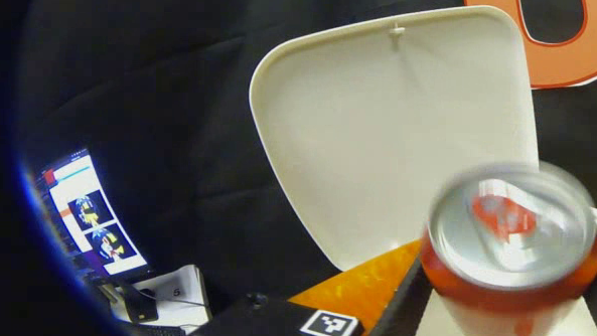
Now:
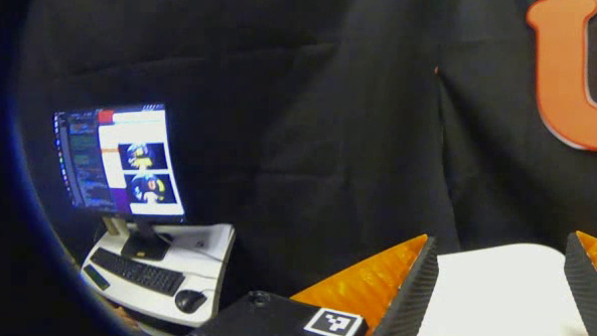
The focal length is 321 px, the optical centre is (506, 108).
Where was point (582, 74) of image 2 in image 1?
[517, 14]
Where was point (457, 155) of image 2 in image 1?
hidden
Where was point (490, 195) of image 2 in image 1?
hidden
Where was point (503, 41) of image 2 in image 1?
out of view
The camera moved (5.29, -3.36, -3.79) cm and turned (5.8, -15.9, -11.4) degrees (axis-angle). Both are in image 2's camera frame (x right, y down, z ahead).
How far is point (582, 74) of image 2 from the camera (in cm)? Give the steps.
In image 1: (517, 14)
Lens distortion: too large to triangulate
Depth ≈ 49.7 cm
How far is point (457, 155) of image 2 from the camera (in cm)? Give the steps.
In image 1: hidden, so can't triangulate
Depth ≈ 72.6 cm
